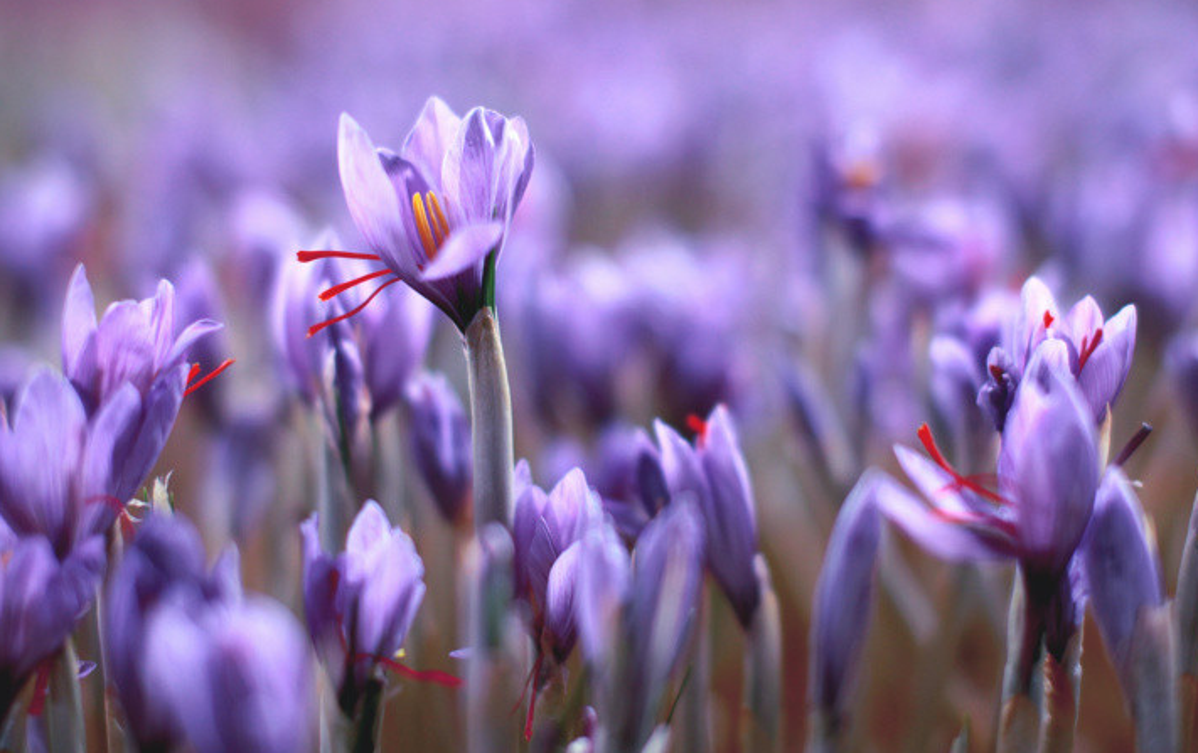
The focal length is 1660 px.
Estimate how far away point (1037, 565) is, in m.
0.265
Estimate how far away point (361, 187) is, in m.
0.279
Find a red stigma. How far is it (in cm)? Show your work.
Position in the image: (952, 470)
Edges: (917, 433), (1005, 504)
Size in the image = √((1005 - 917)² + (504 - 433)²) = 113 px
True size ≈ 1.9 cm
Distance from the camera = focal length × true size / size in the image = 1660 × 1.9 / 113 = 27.9 cm
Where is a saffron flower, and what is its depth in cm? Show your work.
Position in the image: (132, 366)
Edges: (81, 265), (149, 472)
Size in the image = √((149 - 81)² + (472 - 265)²) = 218 px
True size ≈ 3.7 cm
Distance from the camera = focal length × true size / size in the image = 1660 × 3.7 / 218 = 28.2 cm
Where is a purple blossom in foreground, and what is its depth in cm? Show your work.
Position in the image: (845, 603)
Edges: (828, 731), (865, 475)
Size in the image = √((865 - 828)² + (731 - 475)²) = 259 px
True size ≈ 4.3 cm
Distance from the camera = focal length × true size / size in the image = 1660 × 4.3 / 259 = 27.6 cm
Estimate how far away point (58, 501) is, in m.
0.263
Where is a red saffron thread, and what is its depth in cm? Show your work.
Position in the image: (352, 310)
Edges: (309, 336), (398, 280)
Size in the image = √((398 - 309)² + (336 - 280)²) = 105 px
True size ≈ 1.9 cm
Distance from the camera = focal length × true size / size in the image = 1660 × 1.9 / 105 = 30.0 cm
